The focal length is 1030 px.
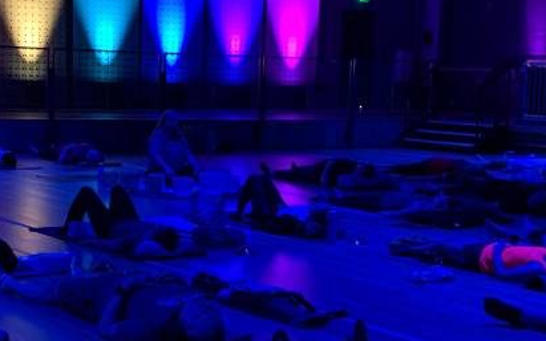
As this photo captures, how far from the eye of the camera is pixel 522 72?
17677 mm

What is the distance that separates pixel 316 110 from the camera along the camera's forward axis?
19975 millimetres

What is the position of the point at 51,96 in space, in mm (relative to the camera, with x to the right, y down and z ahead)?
(-3209, -1077, 14771)

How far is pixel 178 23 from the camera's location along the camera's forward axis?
1884 cm

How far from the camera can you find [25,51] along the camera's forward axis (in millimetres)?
17054

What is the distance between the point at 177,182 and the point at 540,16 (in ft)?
37.4

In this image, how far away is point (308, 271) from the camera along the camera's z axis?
6.94 meters

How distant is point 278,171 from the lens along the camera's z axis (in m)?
12.3

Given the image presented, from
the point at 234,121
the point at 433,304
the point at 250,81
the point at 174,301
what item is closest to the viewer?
the point at 174,301

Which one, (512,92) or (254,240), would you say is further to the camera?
(512,92)

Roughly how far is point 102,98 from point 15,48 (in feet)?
8.55

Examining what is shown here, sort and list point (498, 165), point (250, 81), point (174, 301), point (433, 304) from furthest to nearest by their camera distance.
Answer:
point (250, 81)
point (498, 165)
point (433, 304)
point (174, 301)

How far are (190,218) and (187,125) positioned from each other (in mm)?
7097

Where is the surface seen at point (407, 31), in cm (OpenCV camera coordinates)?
(279, -290, 2163)

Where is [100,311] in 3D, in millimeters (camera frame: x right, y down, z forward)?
(-893, 729, 5263)

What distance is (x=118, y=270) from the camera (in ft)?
21.7

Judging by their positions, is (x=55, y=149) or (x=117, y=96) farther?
(x=117, y=96)

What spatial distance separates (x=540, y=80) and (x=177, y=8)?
6.52 meters

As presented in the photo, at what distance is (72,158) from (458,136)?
23.3ft

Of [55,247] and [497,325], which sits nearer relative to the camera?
[497,325]

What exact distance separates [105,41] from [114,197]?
10.6 m

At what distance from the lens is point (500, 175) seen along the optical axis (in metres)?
12.0

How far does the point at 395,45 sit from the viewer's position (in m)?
21.5
